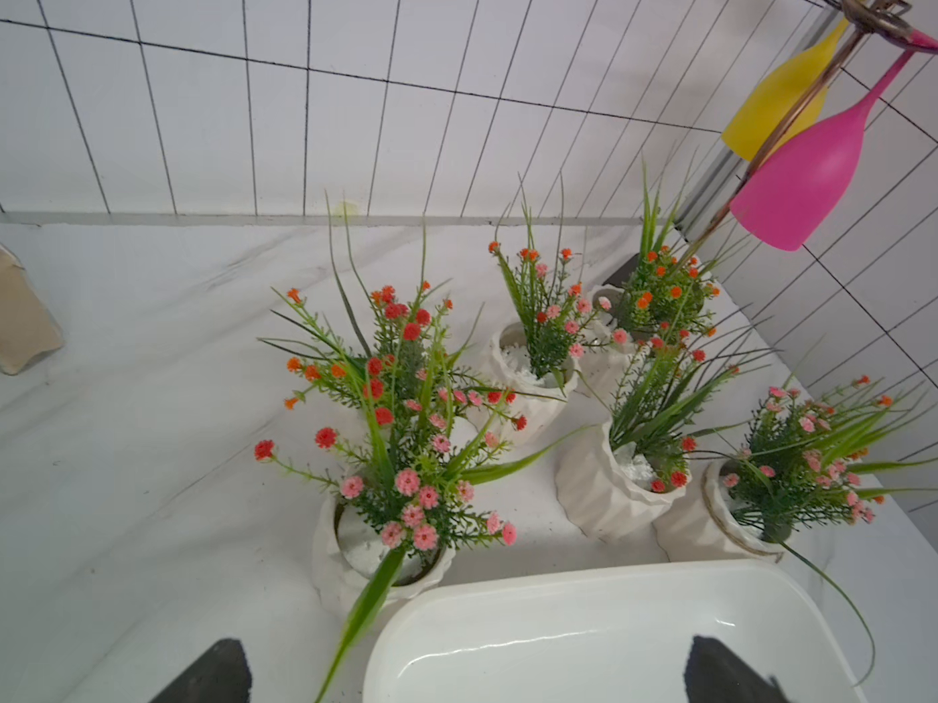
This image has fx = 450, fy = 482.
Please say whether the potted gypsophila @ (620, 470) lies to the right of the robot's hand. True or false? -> True.
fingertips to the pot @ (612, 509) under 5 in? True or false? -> False.
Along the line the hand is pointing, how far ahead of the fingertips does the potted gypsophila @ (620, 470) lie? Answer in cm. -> 22.9
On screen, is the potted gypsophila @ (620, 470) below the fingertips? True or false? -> False.
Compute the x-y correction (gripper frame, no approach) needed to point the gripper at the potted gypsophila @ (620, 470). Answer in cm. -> 12.9 right and 11.4 down
